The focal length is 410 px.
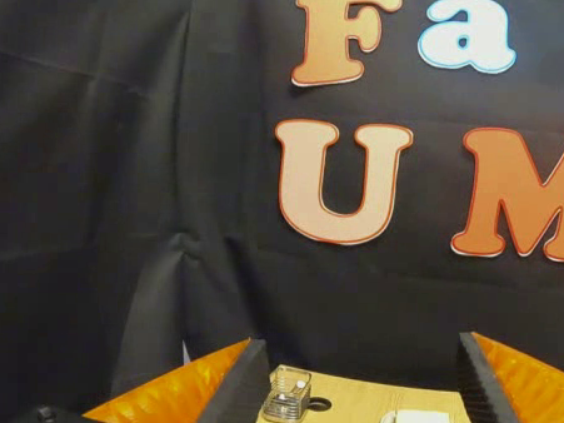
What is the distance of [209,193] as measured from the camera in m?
1.02

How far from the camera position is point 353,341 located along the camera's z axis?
88.5 centimetres

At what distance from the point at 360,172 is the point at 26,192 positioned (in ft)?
2.21

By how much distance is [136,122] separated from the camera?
0.88 metres

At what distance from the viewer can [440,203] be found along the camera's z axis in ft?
2.51

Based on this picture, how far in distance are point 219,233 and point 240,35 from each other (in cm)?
58.2

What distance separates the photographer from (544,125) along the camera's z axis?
0.66 meters

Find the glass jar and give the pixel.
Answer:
(288,394)

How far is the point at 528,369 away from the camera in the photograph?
0.339ft

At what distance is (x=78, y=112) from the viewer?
0.70 m

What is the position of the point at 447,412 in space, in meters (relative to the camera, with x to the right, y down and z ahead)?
(0.308, 0.482, 0.678)

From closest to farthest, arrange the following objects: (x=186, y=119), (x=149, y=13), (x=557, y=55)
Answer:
(x=557, y=55)
(x=149, y=13)
(x=186, y=119)

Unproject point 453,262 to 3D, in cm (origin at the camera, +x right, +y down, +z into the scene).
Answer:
(34.6, 12.6, 76.3)

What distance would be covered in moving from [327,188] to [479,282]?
40.4cm

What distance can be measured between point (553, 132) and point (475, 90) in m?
0.19

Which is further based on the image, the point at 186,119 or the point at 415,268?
the point at 186,119

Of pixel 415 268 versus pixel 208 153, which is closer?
pixel 415 268

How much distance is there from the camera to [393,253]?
822mm
